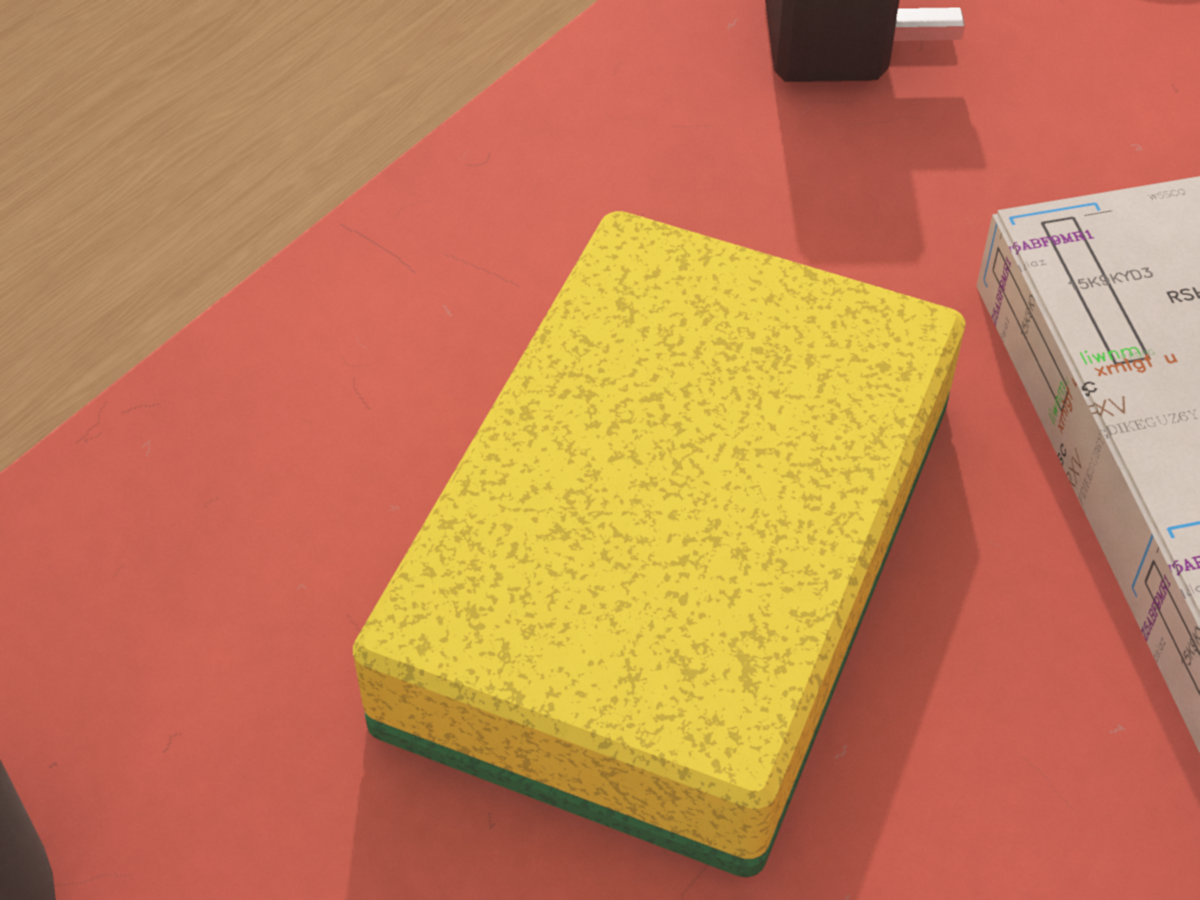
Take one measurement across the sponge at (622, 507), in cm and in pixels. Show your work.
True size ~ 7.6 cm
Endpoints: (469, 446), (868, 605)
Size in pixels = sqrt((868 - 469)**2 + (605 - 446)**2) = 430 px
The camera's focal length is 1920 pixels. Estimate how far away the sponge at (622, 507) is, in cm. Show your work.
Depth = focal length * true size / size in pixels = 1920 * 7.6 / 430 = 33.9 cm
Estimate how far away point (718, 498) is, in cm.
33.7
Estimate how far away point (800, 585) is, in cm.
32.6
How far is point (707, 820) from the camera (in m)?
0.311
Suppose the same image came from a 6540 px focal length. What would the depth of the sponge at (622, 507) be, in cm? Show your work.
Depth = focal length * true size / size in pixels = 6540 * 7.6 / 430 = 115.6 cm
